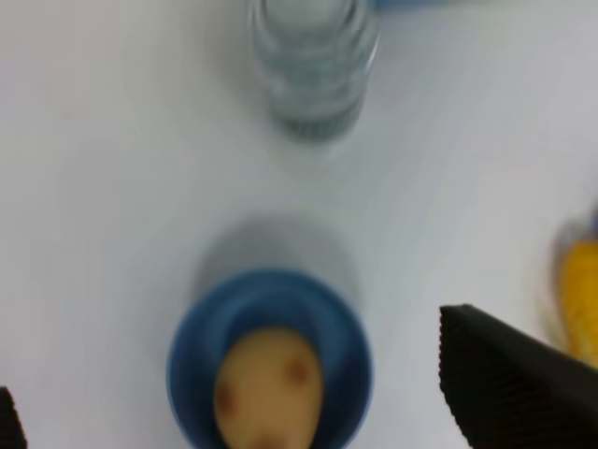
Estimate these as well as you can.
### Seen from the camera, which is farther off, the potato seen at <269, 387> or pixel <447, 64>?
pixel <447, 64>

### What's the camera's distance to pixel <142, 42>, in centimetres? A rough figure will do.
42

